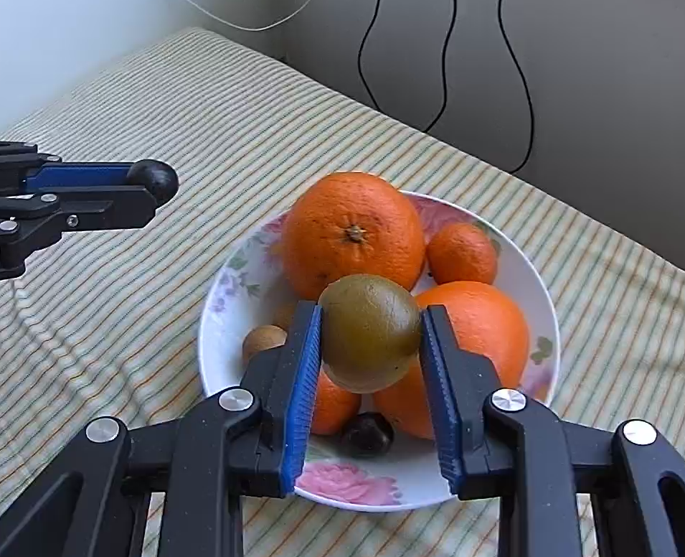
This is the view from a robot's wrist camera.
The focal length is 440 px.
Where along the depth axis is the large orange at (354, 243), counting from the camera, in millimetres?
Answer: Approximately 196 millimetres.
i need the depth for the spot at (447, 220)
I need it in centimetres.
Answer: Around 24.6 centimetres.
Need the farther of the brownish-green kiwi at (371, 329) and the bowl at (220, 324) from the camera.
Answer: My answer is the bowl.
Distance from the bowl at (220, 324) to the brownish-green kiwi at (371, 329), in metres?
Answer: Looks like 0.124 metres.
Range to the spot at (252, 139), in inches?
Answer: It's 13.1 inches away.
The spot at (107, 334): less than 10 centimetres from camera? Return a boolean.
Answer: false
